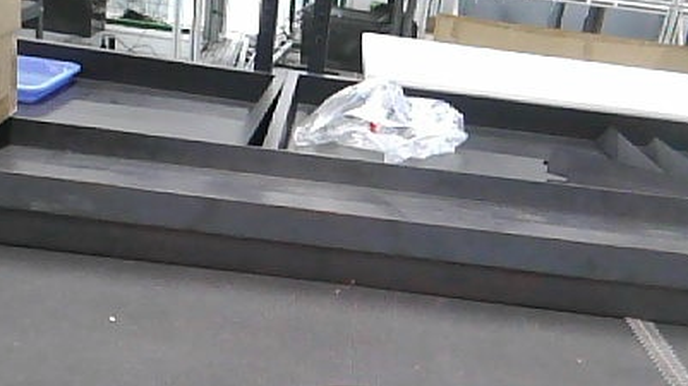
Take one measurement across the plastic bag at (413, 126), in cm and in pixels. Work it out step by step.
Physical size ≈ 27.1 cm
Edges: (318, 108), (465, 136)
Apparent size = √((465 - 318)² + (136 - 108)²) = 150 px
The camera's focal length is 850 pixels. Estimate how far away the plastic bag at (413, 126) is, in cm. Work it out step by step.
Distance from the camera = focal length × physical size / apparent size = 850 × 27.1 / 150 = 153.6 cm
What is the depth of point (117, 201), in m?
0.791
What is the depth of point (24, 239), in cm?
81.1
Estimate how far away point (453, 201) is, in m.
1.030
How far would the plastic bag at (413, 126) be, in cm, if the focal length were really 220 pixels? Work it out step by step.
Distance from the camera = focal length × physical size / apparent size = 220 × 27.1 / 150 = 39.7 cm
